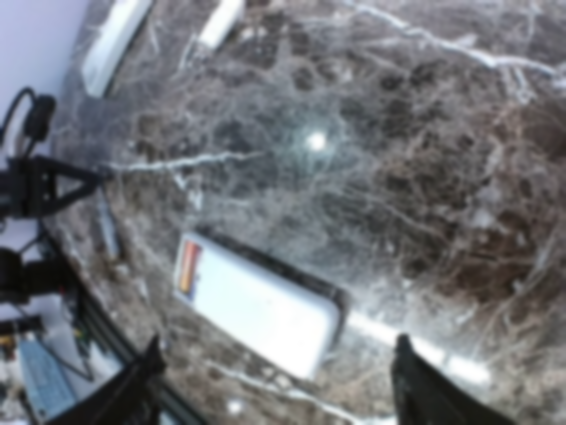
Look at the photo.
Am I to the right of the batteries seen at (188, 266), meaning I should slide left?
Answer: yes
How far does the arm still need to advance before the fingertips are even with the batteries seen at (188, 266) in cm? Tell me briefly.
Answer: Close to 12 centimeters.
